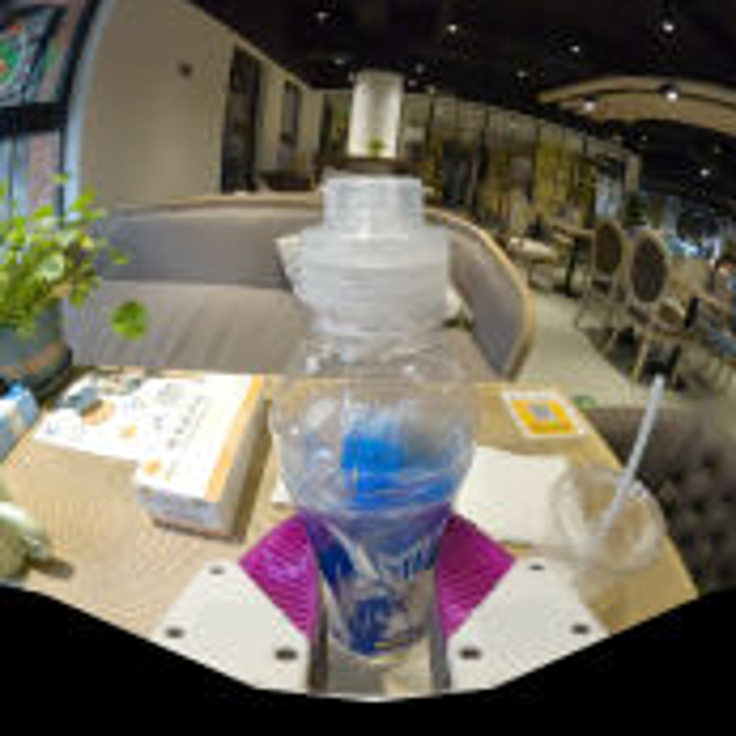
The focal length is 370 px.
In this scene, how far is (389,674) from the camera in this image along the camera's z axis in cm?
17.7

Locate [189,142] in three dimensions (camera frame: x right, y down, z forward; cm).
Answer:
(-138.1, -171.5, 220.2)

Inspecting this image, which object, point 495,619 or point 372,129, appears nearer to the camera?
point 495,619

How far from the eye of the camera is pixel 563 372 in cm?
210.5

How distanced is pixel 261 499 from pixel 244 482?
0.080 ft

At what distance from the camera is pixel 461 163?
17.571ft

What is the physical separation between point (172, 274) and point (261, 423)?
1.219 m

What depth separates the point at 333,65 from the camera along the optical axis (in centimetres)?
403.1

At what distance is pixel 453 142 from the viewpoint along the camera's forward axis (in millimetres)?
5184

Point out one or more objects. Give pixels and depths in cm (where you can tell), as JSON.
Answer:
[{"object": "cream-coloured booklet", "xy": [108, 427], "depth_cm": 34.0}, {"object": "clear glass", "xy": [606, 525]}, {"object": "plant", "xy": [27, 282]}, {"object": "clear plastic bottle", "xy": [372, 423]}, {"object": "small yellow card", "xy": [538, 419], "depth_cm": 44.0}]

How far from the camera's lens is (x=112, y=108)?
1.185m

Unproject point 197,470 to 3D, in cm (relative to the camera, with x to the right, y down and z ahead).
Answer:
(-12.9, 7.7, 25.4)

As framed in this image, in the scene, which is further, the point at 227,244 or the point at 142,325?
the point at 227,244

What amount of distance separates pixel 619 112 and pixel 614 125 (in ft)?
3.054

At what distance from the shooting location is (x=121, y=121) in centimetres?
131.4

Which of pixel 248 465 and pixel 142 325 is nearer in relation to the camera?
pixel 248 465

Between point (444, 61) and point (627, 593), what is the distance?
545.9 cm

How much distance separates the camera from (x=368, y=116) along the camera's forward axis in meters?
4.177
